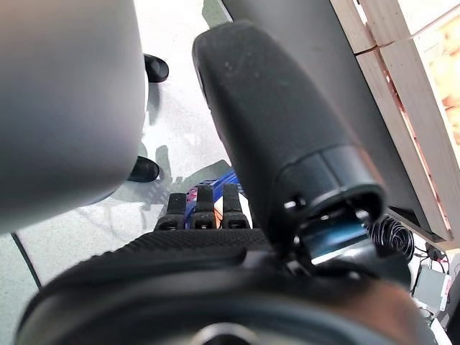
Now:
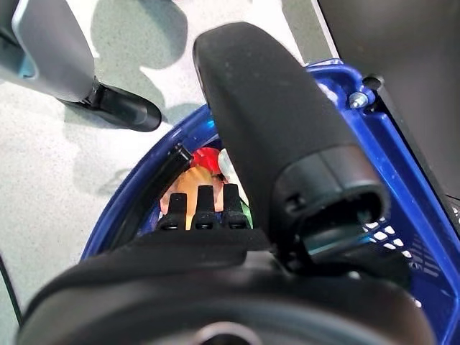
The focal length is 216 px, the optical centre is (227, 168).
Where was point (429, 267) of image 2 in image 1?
hidden
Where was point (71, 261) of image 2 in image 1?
hidden
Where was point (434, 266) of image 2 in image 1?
hidden
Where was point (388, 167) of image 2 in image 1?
hidden
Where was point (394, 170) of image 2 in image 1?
hidden
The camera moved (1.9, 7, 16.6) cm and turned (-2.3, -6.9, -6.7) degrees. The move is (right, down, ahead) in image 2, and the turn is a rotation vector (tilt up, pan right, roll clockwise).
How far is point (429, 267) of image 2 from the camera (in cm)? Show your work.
In image 1: hidden, so can't triangulate
Estimated depth ≈ 27.3 cm
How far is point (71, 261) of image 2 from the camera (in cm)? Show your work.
In image 1: hidden, so can't triangulate
Estimated depth ≈ 43.1 cm
